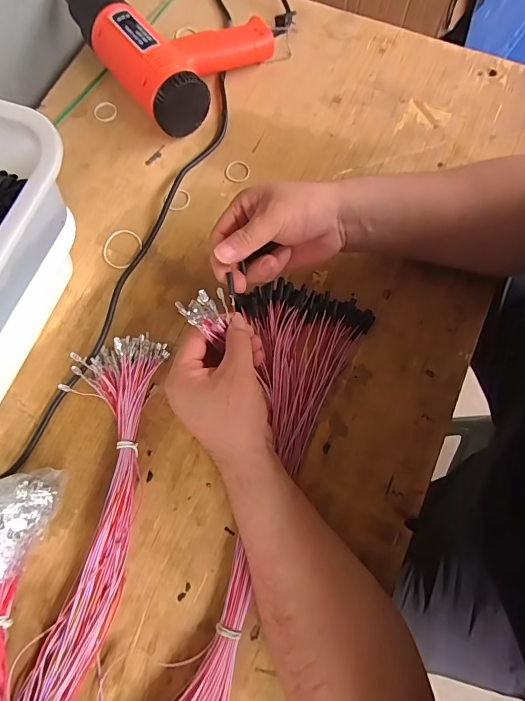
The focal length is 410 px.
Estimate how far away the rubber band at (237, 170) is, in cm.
48.8
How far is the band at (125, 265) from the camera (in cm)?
46.5
